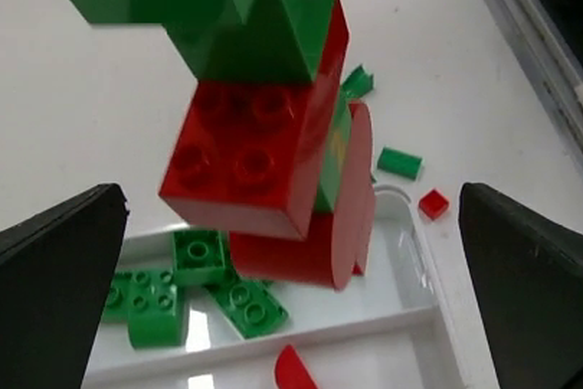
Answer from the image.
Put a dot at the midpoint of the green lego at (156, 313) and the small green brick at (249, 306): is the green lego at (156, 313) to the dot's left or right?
Left

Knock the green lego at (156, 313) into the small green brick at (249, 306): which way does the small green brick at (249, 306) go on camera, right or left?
Right

